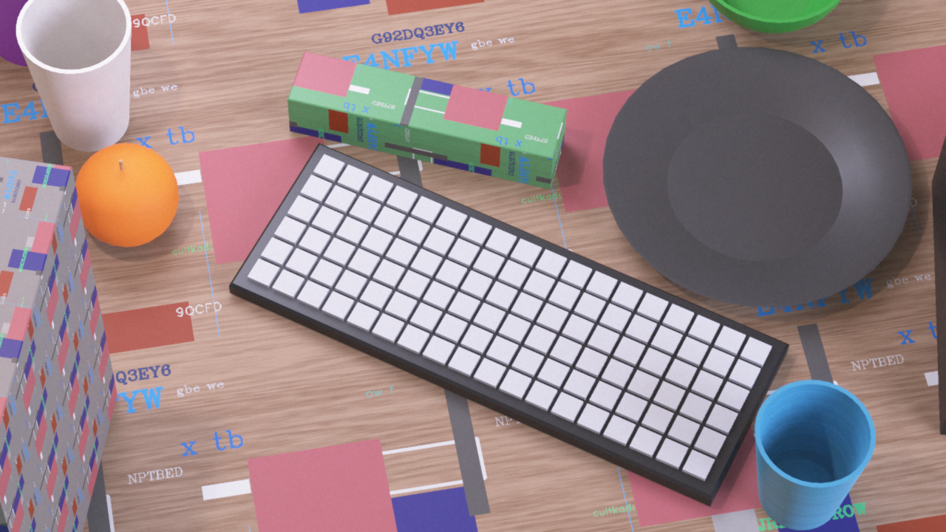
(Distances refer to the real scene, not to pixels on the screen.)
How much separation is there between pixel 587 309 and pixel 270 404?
0.22 metres

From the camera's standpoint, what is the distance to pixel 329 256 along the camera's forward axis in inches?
73.40

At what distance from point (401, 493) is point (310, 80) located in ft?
1.01

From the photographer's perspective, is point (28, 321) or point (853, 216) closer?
point (28, 321)

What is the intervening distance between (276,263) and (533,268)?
0.17 meters

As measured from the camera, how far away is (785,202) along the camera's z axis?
1.91 m

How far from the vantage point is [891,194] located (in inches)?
74.76

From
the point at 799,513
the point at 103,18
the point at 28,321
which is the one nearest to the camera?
the point at 28,321

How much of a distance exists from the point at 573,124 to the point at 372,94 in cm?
14.8

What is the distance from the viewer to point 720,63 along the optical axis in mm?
1952

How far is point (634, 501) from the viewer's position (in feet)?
5.88

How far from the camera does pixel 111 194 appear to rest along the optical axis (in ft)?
6.02

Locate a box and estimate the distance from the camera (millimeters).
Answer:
(426, 120), 1894 millimeters

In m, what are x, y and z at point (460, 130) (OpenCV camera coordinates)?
(-0.008, -0.094, 1.890)

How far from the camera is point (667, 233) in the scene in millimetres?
1887

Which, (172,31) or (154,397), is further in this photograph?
(172,31)

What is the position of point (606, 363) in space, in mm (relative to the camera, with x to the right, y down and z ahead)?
(89, 65, 1829)

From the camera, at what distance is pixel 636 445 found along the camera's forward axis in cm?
179.4
